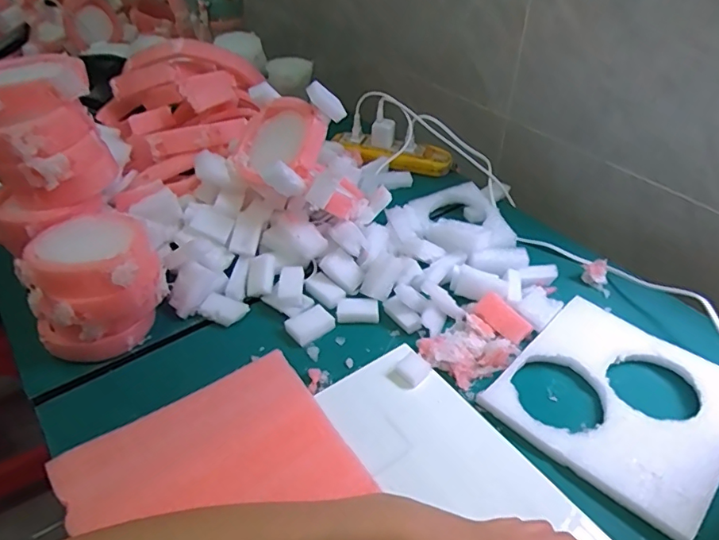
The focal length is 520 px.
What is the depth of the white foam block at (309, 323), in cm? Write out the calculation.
Endpoints: (290, 336), (329, 312)
Real span ≈ 4.7 cm
Span in pixels = √((329 - 290)² + (336 - 312)²) = 46 px
Distance = focal length · real span / span in pixels = 520 · 4.7 / 46 = 53.1 cm
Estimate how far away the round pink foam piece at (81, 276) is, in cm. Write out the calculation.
Endpoints: (71, 218), (119, 356)
Real span ≈ 13.8 cm
Span in pixels = √((119 - 71)² + (356 - 218)²) = 146 px
Distance = focal length · real span / span in pixels = 520 · 13.8 / 146 = 49.2 cm
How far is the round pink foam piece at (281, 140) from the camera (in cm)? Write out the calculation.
Endpoints: (238, 143), (323, 142)
Real span ≈ 9.3 cm
Span in pixels = √((323 - 238)² + (143 - 142)²) = 85 px
Distance = focal length · real span / span in pixels = 520 · 9.3 / 85 = 56.9 cm
